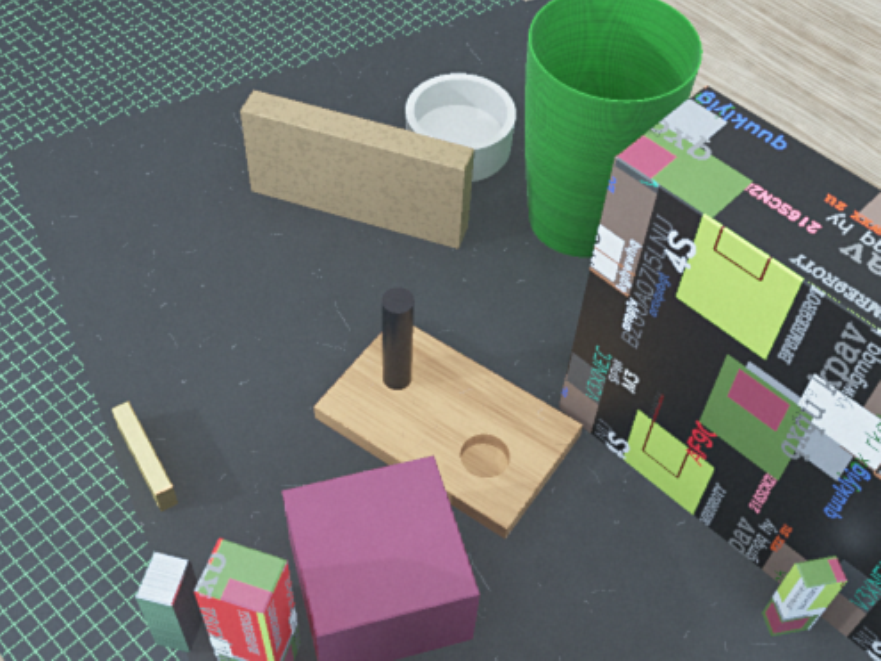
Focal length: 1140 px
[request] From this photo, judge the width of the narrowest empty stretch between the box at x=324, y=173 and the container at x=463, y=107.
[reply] 3.1 cm
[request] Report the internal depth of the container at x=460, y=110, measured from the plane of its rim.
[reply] 2.2 cm
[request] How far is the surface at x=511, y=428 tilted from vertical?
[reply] 90 deg
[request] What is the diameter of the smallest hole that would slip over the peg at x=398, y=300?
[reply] 1.6 cm
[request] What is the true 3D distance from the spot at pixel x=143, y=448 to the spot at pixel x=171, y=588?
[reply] 10.2 cm
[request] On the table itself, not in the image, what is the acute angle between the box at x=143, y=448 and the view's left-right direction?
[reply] 59 deg
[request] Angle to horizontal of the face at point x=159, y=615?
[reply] 90 deg
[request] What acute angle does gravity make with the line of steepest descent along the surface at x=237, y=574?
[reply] 90 deg
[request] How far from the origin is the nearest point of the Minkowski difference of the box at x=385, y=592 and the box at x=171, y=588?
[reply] 4.5 cm
